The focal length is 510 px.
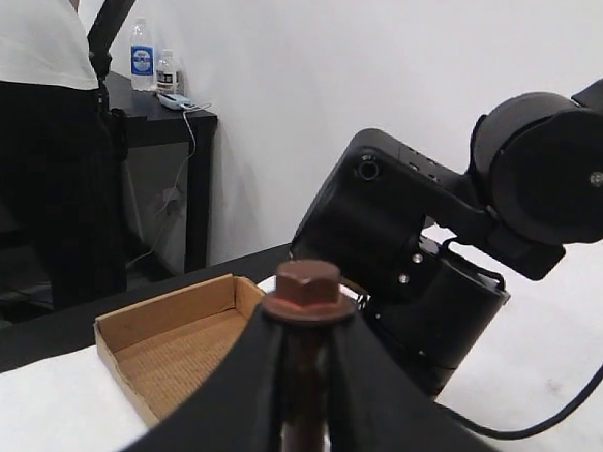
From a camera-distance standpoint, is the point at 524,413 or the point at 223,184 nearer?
the point at 524,413

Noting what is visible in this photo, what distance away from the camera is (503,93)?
74.5 centimetres

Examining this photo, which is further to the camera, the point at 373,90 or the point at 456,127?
the point at 373,90

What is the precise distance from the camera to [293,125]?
1.190 metres

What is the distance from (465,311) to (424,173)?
0.236 feet

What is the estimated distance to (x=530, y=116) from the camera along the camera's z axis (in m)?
0.243

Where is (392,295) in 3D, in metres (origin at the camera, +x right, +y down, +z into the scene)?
(0.047, 0.036, 0.267)

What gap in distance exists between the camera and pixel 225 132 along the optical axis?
4.803 feet

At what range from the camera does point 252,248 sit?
1505 mm

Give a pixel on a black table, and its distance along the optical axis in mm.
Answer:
(159,123), 1437 mm

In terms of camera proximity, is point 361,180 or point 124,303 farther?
point 124,303

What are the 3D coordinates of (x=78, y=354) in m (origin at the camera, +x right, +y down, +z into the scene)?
(-0.211, 0.121, 0.491)

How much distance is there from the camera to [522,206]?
24.4cm

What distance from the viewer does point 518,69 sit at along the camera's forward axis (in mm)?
714

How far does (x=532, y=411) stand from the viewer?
0.478 m

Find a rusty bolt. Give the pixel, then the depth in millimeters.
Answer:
(307, 285), 105 millimeters

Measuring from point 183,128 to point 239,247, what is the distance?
1.298ft

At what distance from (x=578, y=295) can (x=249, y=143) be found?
2.995ft

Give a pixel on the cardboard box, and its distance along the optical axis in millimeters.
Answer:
(170, 335), 524 millimeters

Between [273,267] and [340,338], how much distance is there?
573mm
